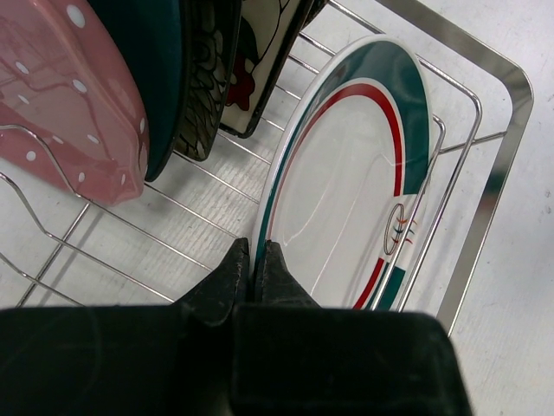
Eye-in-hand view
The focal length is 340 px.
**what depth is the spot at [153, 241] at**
25.9 cm

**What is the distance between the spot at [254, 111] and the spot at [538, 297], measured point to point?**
30.4 cm

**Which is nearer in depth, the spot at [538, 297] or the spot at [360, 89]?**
The spot at [360, 89]

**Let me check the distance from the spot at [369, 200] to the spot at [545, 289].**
21.1 cm

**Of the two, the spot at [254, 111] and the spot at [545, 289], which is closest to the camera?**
The spot at [254, 111]

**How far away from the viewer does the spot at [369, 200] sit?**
24.1 cm

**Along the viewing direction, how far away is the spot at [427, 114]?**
22.6 cm

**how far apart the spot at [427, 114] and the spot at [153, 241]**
21.6 cm

